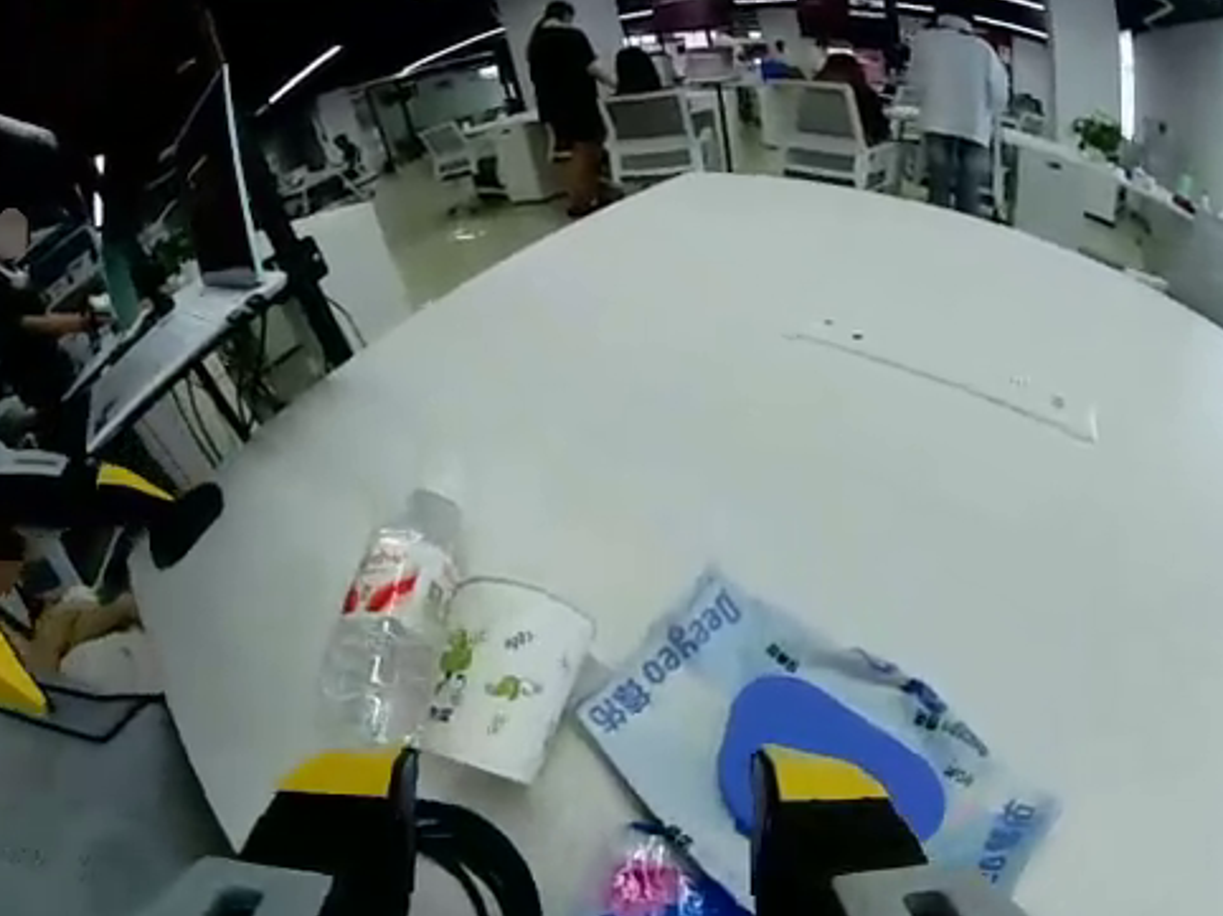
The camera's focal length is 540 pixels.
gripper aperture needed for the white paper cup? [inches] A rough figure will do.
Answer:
2 inches
